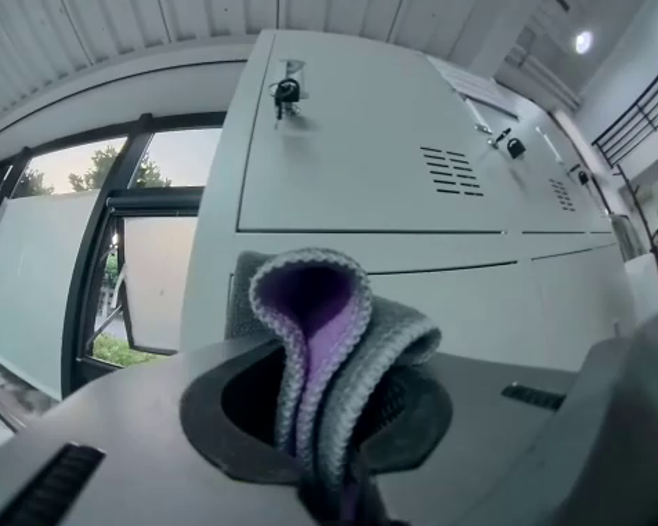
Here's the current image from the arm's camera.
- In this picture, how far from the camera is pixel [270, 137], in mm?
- Somewhere near 163 millimetres.
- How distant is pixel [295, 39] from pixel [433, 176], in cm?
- Just about 35.2 centimetres.
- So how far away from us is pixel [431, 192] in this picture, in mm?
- 179 millimetres or so.
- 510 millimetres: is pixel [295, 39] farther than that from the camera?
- No.
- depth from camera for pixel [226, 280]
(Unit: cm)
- Depth: 12.5 centimetres.
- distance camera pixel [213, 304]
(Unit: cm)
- It's roughly 12.0 centimetres from the lens.
